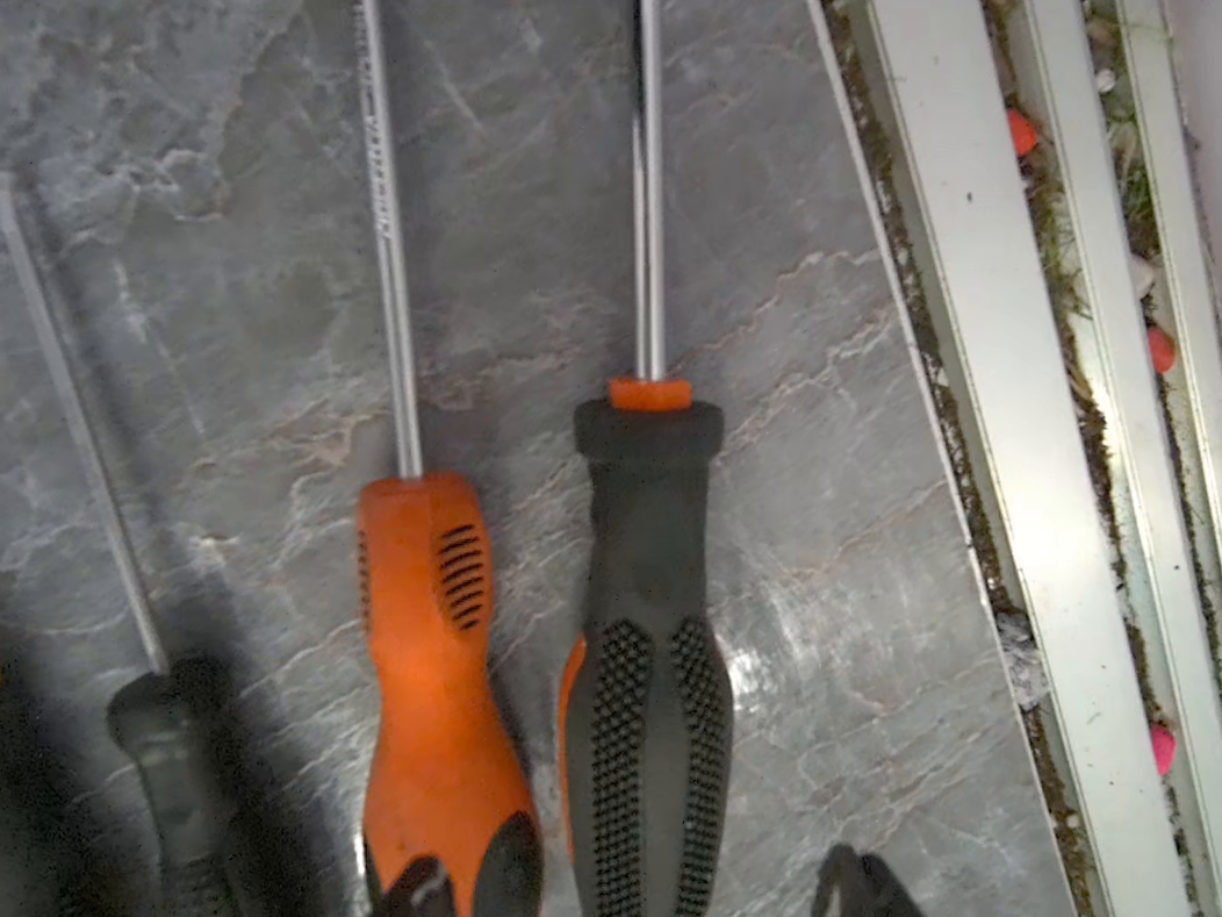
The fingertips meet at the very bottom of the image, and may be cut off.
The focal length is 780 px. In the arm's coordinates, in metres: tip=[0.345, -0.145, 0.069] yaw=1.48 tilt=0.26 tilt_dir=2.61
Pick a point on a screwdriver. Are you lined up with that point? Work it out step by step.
Screwdriver: at (647, 690)
Where the gripper would land: (618, 764)
Error right in the picture ≈ 0.005 m
Error up in the picture ≈ 0.011 m
Picture right, in the arm's axes = (cos(yaw), sin(yaw)) = (cos(1.48), sin(1.48)) = (0.091, 0.996)
Picture up, in the arm's axes = (-sin(yaw), cos(yaw)) = (-0.996, 0.091)
Move = error right × picture right + error up × picture up = 0.005 × (0.091, 0.996) + 0.011 × (-0.996, 0.091) = (-0.011, 0.006) m
New position = tip + move = (0.345, -0.145) + (-0.011, 0.006) = (0.334, -0.139) m
Length of the move = √((-0.011)² + 0.006²) = 0.013 m
Lined up (within 0.02 m)? 0.013 < 0.02, so yes
